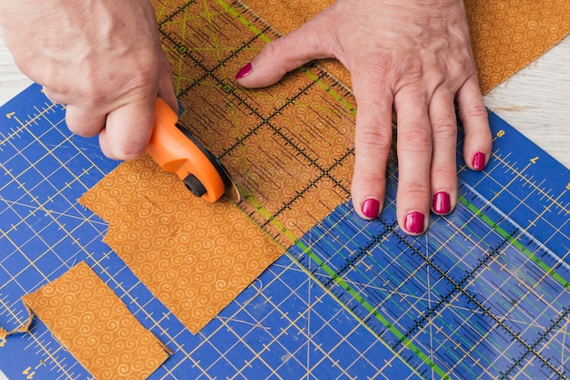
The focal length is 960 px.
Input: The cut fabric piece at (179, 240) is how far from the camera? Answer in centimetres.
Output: 52.1cm
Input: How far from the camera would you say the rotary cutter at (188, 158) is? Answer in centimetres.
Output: 48.7cm
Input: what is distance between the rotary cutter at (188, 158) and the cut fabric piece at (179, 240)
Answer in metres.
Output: 0.056m
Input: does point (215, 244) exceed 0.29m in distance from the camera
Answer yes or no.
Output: Yes
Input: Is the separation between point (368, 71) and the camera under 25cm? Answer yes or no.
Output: No
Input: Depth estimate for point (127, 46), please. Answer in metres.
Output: 0.462m
